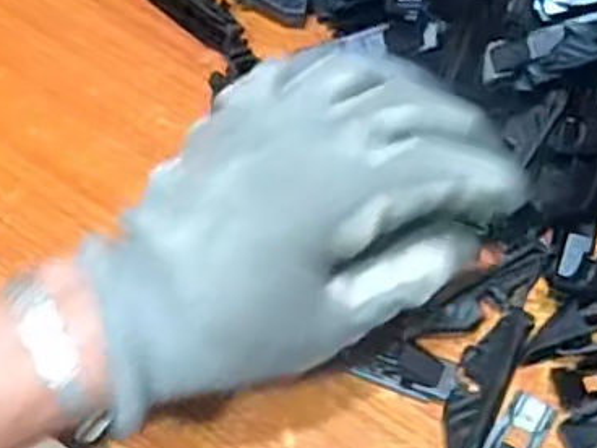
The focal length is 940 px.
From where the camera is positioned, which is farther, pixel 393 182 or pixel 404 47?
pixel 404 47

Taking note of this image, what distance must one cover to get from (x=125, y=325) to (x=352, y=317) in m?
0.073

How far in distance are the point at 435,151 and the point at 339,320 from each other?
0.063 meters

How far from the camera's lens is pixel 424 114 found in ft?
1.032

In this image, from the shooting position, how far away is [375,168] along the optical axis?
0.964ft

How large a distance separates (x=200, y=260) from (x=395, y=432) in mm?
124

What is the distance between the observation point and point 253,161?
0.301 m

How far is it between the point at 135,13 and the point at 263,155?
0.714ft

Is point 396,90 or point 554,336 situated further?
point 554,336

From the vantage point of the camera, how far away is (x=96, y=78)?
463 mm

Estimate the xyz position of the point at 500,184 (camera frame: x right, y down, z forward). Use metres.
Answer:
(0.069, -0.013, 0.317)

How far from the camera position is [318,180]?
0.291 meters

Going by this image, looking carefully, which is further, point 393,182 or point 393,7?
point 393,7

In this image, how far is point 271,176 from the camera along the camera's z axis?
0.969ft

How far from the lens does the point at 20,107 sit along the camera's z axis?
1.482 ft

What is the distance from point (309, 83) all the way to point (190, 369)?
10.3 centimetres

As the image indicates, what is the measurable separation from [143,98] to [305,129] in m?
0.170

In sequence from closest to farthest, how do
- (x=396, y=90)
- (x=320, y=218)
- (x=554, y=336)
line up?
(x=320, y=218) < (x=396, y=90) < (x=554, y=336)

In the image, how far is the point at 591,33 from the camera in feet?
1.382

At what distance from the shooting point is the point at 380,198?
292mm

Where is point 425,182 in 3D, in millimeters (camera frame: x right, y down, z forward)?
(41, -13, 298)

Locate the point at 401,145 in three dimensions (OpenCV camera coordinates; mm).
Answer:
(33, -25, 302)

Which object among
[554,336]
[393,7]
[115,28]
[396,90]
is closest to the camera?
[396,90]
